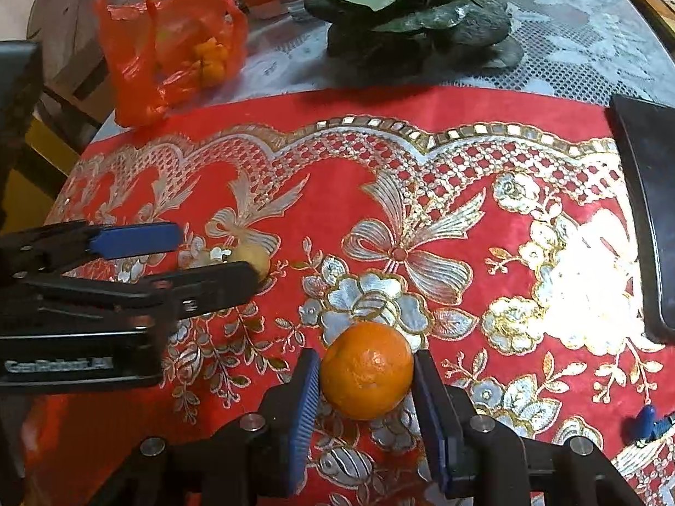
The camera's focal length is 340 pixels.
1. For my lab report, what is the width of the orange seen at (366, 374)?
3.0 cm
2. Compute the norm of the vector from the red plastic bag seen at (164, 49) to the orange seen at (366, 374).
49.2 cm
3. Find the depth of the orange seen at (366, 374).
10.2 cm
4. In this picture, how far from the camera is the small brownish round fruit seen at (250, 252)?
17.0 cm
